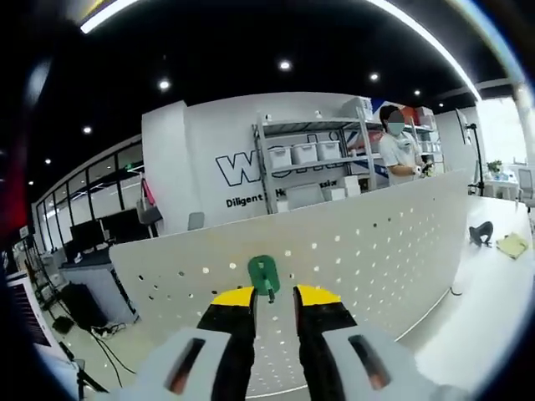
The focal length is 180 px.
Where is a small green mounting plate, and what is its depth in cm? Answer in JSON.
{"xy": [262, 269], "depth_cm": 15.5}
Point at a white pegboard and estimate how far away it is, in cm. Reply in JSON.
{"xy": [381, 248], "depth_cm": 18.0}
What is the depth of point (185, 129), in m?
2.08
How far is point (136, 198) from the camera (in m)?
2.57
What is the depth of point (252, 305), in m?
0.09
